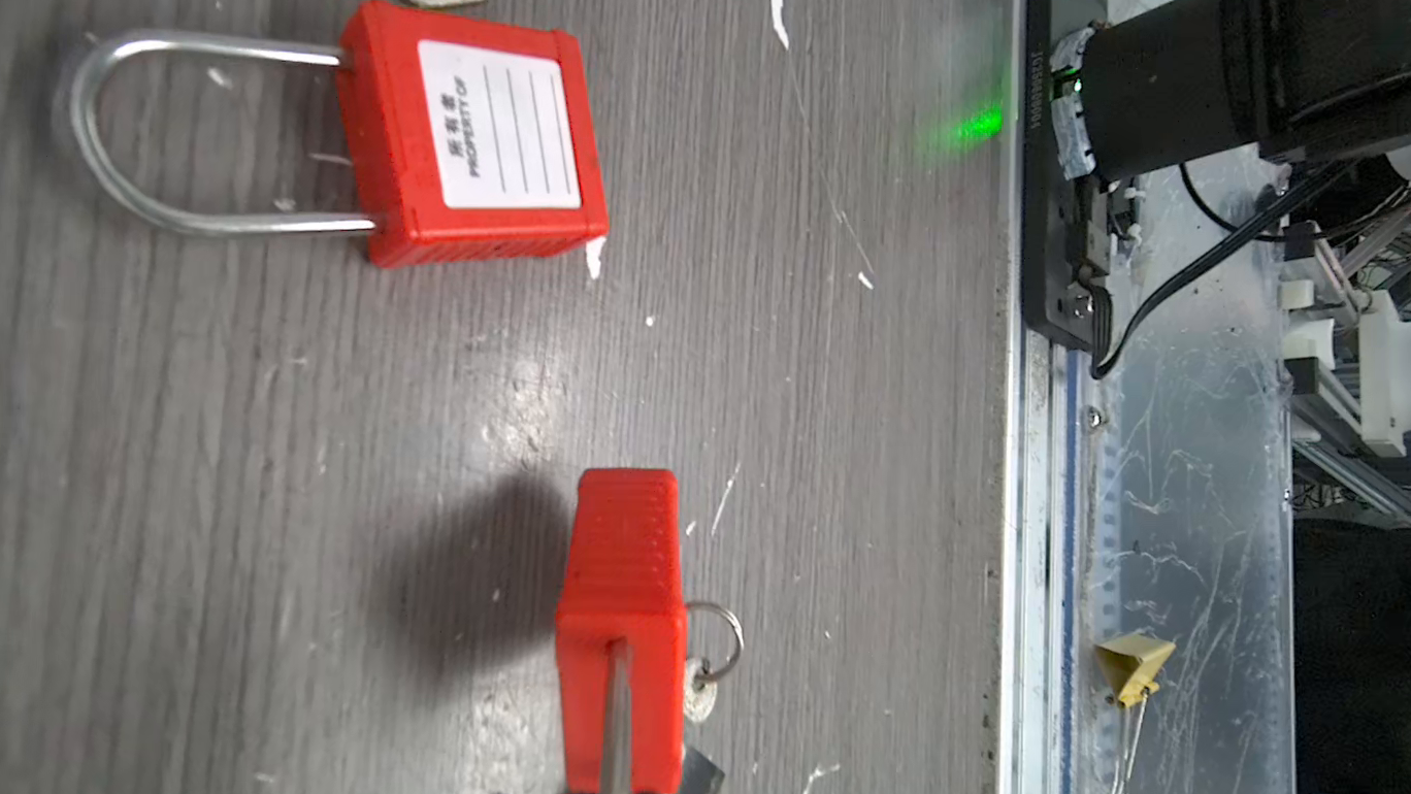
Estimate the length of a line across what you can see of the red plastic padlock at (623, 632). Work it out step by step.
Actual span ≈ 2.1 cm
Edge pixels: (556, 632), (687, 632)
Span in the image = 687 − 556 = 131 px
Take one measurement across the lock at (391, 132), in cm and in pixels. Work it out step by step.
Actual span ≈ 8.7 cm
Edge pixels: (81, 156), (591, 118)
Span in the image = √((591 − 81)² + (156 − 118)²) = 511 px
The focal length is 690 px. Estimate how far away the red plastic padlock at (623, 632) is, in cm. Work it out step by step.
Depth = focal length × actual span / span in the image = 690 × 2.1 / 131 = 11.1 cm
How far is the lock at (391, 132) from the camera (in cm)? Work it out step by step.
Depth = focal length × actual span / span in the image = 690 × 8.7 / 511 = 11.7 cm
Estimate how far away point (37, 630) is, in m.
0.103
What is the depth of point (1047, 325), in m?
0.306
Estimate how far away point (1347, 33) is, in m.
0.236
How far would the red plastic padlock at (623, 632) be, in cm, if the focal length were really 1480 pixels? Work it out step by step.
Depth = focal length × actual span / span in the image = 1480 × 2.1 / 131 = 23.7 cm
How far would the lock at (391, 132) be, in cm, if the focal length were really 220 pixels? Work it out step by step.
Depth = focal length × actual span / span in the image = 220 × 8.7 / 511 = 3.7 cm
